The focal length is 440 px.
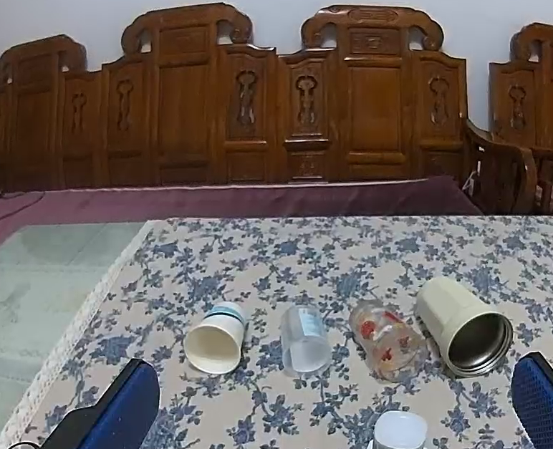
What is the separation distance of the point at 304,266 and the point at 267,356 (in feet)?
0.803

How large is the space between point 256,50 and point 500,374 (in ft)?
4.601

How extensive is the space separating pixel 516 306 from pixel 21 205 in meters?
1.644

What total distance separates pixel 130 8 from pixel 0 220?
948mm

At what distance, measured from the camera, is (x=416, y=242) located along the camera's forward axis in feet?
2.728

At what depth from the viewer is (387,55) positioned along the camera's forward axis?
149.5 centimetres

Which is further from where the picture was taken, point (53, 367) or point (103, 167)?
point (103, 167)

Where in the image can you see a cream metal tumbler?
(463, 326)

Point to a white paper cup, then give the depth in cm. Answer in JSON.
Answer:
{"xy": [216, 339], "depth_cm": 51.2}

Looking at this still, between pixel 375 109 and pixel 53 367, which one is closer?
pixel 53 367

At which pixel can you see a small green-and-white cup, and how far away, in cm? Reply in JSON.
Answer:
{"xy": [397, 446], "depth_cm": 33.2}

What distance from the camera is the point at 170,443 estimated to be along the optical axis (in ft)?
1.367

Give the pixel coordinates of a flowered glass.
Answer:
(386, 341)

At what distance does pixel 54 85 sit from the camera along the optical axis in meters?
1.637

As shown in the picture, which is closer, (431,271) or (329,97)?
(431,271)

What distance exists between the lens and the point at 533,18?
1396 millimetres

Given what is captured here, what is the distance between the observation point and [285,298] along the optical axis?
0.675 metres

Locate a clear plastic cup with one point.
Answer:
(304,339)

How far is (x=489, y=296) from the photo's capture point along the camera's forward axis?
2.092ft

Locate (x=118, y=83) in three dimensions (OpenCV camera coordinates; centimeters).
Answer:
(-63.9, -55.5, 161.3)

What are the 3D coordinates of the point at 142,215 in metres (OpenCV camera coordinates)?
(-0.424, -0.028, 1.341)

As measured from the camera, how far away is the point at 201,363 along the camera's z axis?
523 millimetres
